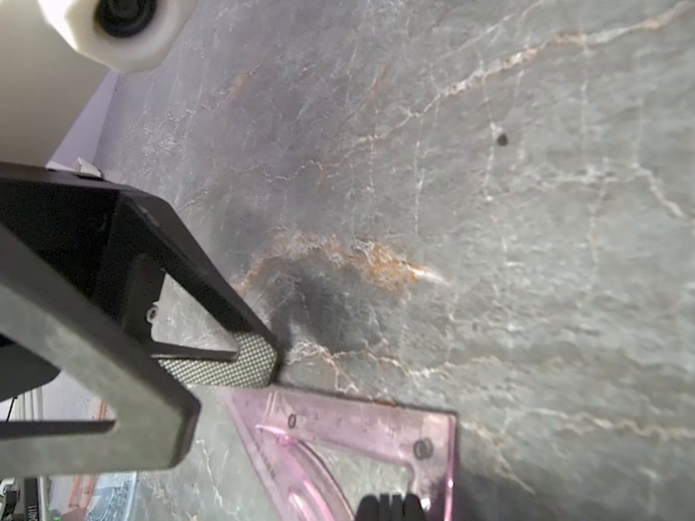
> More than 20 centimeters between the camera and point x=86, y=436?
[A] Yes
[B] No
[B] No
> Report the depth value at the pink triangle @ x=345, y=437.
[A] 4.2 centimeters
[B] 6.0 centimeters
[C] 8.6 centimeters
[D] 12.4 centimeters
[D] 12.4 centimeters
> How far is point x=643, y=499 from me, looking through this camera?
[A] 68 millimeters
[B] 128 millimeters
[A] 68 millimeters
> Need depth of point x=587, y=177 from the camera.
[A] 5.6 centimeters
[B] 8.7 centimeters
[B] 8.7 centimeters
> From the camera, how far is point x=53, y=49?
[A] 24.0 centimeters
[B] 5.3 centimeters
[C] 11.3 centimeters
[C] 11.3 centimeters
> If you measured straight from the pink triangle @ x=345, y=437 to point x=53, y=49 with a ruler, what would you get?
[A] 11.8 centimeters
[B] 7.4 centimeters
[A] 11.8 centimeters
